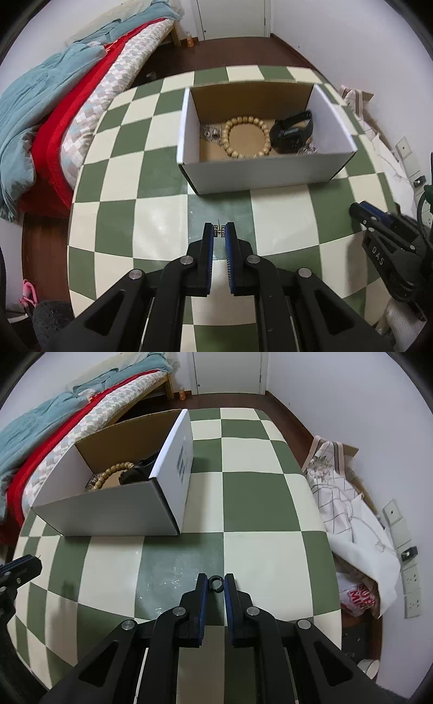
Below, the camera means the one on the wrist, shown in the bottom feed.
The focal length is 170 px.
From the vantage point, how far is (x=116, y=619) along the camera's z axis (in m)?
0.12

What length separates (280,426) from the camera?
1.07m

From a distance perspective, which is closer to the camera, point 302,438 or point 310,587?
point 310,587

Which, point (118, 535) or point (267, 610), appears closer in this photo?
point (267, 610)

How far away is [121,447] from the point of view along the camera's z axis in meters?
0.18

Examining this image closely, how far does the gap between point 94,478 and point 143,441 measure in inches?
4.08

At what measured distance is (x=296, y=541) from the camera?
144 millimetres

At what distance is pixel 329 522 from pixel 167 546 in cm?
52.8

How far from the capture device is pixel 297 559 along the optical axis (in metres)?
0.14

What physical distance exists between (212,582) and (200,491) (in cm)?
9.6

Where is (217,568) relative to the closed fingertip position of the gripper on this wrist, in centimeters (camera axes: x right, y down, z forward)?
(0.1, -1.0, 0.8)

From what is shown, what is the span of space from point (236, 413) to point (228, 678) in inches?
16.08

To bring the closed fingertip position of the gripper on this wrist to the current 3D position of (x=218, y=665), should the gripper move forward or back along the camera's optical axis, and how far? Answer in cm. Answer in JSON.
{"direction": "back", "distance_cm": 2.9}

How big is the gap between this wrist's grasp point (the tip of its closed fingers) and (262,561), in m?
0.04

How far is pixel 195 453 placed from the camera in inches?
8.22

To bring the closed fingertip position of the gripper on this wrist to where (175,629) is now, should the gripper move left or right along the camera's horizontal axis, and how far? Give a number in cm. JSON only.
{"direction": "left", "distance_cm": 1.9}

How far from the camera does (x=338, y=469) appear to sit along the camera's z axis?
1.726 feet

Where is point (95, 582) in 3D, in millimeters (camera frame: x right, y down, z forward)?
(-123, 47, 133)

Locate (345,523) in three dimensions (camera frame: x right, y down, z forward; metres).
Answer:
(0.422, -0.041, 0.421)

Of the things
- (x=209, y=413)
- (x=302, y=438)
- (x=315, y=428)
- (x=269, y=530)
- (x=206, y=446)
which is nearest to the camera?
(x=269, y=530)

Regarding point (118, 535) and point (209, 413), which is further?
point (209, 413)

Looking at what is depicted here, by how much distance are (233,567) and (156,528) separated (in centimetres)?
7.4

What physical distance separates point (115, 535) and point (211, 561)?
107mm

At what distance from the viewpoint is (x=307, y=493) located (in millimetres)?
170

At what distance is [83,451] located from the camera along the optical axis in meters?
0.17

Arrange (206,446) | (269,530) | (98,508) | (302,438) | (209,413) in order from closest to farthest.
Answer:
(98,508), (269,530), (206,446), (209,413), (302,438)

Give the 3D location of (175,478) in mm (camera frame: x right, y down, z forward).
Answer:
(-32, -45, 125)
